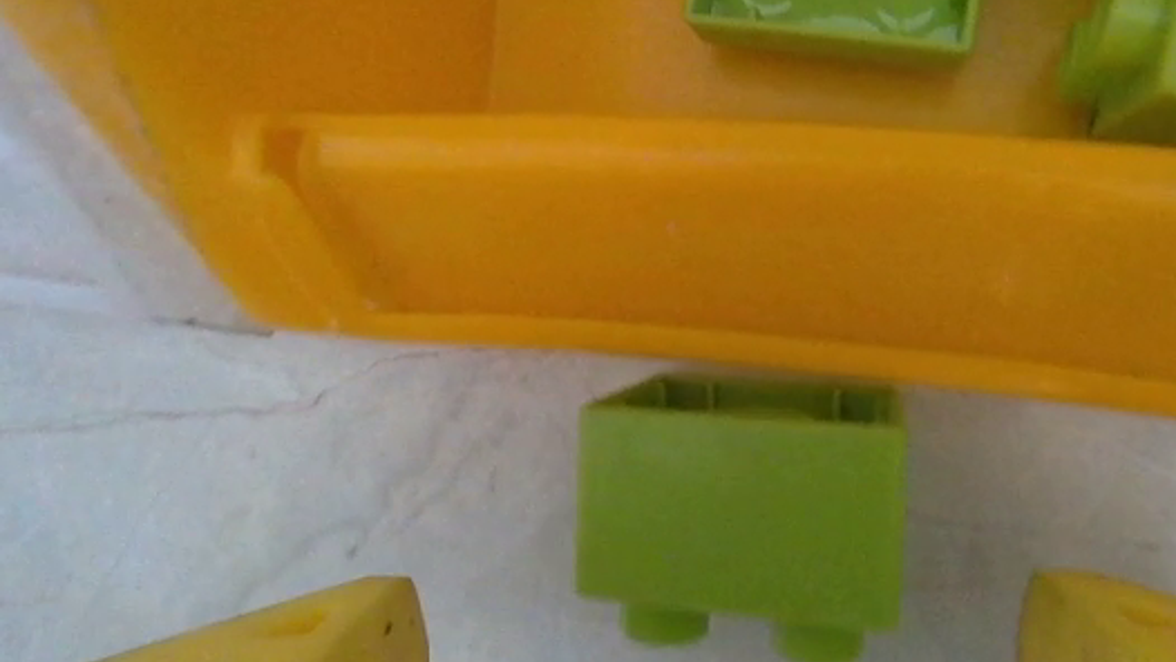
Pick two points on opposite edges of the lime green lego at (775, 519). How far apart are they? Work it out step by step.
Actual span: about 3.1 cm
Edges: (576, 510), (905, 526)
Span in the image = sqrt((905 - 576)^2 + (526 - 510)^2) = 329 px
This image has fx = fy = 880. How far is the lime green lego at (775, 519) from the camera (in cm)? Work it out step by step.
Depth = focal length * actual span / span in the image = 880 * 3.1 / 329 = 8.3 cm
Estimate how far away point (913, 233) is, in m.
0.07
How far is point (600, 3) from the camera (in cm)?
11.3
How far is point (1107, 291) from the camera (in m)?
0.07
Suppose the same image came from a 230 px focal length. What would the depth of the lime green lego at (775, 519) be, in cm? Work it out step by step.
Depth = focal length * actual span / span in the image = 230 * 3.1 / 329 = 2.2 cm
